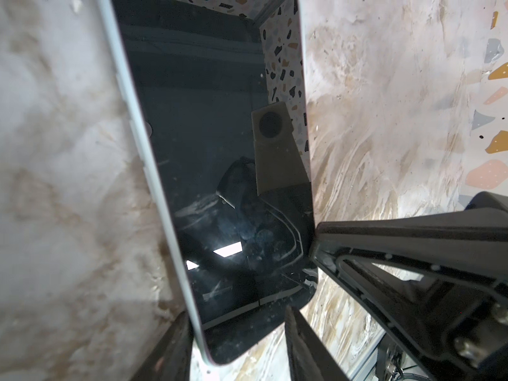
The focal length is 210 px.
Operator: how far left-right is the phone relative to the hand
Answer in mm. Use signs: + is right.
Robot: -5
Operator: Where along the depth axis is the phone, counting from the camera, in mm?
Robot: 94
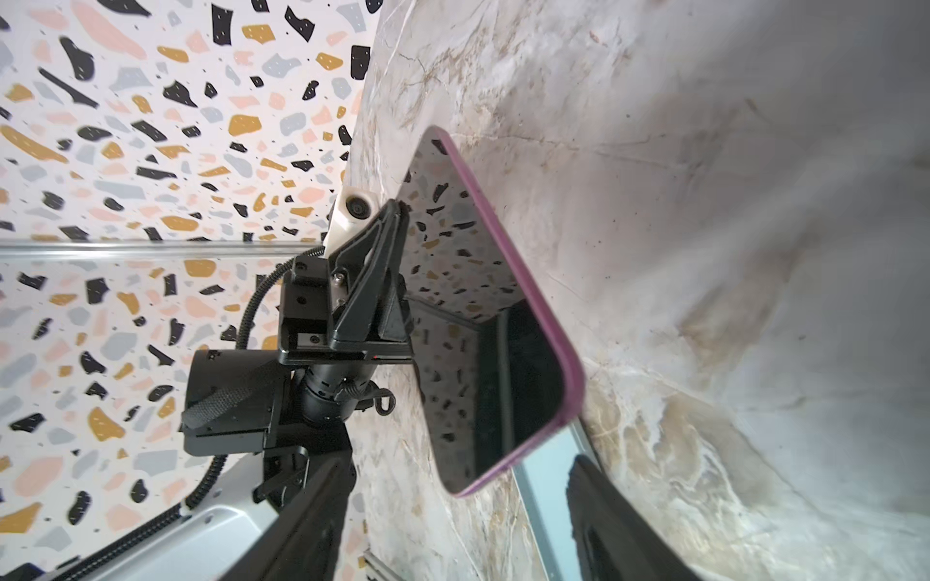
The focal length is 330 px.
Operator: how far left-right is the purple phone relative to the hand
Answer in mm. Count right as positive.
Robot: 12
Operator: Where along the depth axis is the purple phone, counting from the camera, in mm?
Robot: 100
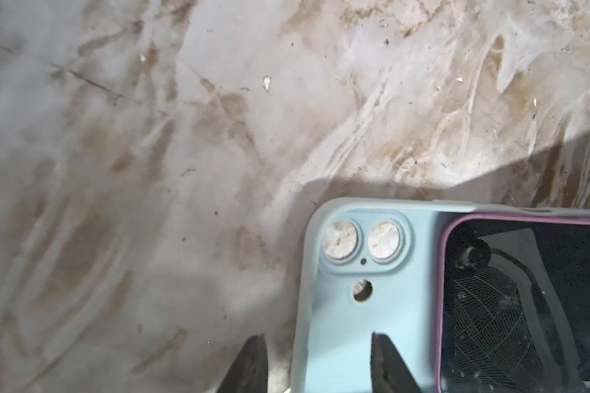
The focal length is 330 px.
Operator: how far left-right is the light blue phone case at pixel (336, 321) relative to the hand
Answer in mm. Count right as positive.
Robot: 6
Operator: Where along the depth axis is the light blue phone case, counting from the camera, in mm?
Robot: 119
